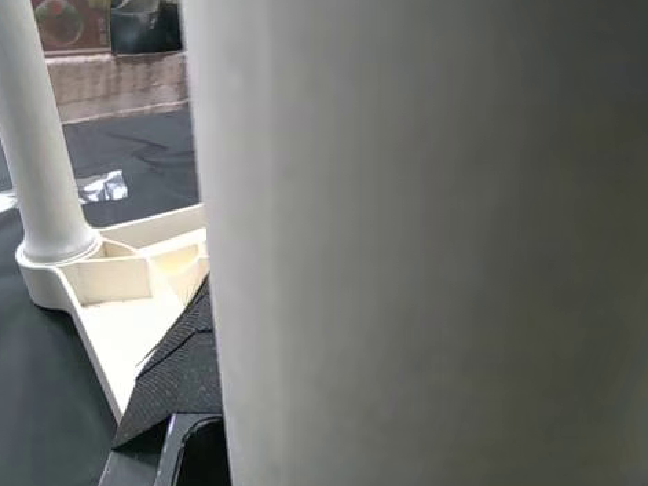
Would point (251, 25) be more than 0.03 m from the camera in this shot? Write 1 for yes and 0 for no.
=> 1
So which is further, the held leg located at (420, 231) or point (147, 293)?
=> I'd go with point (147, 293).
